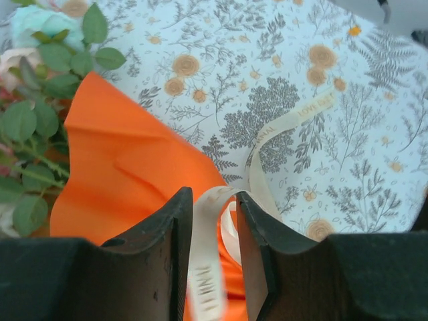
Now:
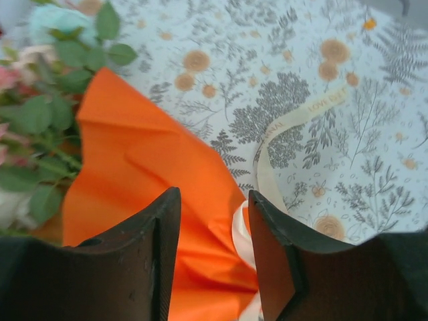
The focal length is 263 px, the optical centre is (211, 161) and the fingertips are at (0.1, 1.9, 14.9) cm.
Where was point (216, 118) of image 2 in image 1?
[207, 123]
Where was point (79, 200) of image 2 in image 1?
[67, 209]
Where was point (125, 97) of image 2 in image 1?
[114, 102]
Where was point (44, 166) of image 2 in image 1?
[30, 175]
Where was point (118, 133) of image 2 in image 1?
[107, 140]
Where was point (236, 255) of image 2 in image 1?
[230, 260]
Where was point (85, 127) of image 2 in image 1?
[72, 133]
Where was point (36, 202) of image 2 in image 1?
[21, 214]
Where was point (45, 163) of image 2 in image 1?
[30, 172]
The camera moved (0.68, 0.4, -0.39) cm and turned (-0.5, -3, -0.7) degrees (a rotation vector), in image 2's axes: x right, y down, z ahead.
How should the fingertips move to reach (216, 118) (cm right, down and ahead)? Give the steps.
In image 1: (207, 123)
Lens distortion: small
Corrected for the turn = (207, 123) rotated by (0.5, 3, 0.7) degrees = (221, 121)
Shift in x = 221 - 216 = 5 px, too small to triangulate
Depth by eye ≈ 37.1 cm
Right of the camera = (x - centre x) * depth / focal length = (216 - 211) * 37.1 / 263 = 0.7 cm
Down from the camera = (y - centre y) * depth / focal length = (118 - 161) * 37.1 / 263 = -6.1 cm
Offset = (right, down, depth) - fingertips = (0.7, -6.1, 37.1) - (0.1, 1.9, 14.9) = (0.6, -8.0, 22.2) cm
Would the fingertips close on that exact spot? no
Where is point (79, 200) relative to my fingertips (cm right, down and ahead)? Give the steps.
In image 1: (67, 209)
Lens distortion: small
Corrected for the turn = (67, 209) rotated by (0.5, 3, 0.7) degrees = (84, 204)
Shift in x = 84 - 79 = 5 px, too small to triangulate
Depth by eye ≈ 26.5 cm
Right of the camera ≈ -13.5 cm
Down from the camera ≈ 4.0 cm
Offset = (right, down, depth) - fingertips = (-13.5, 4.0, 26.5) - (0.1, 1.9, 14.9) = (-13.6, 2.1, 11.6) cm
Would the fingertips close on that exact spot? no
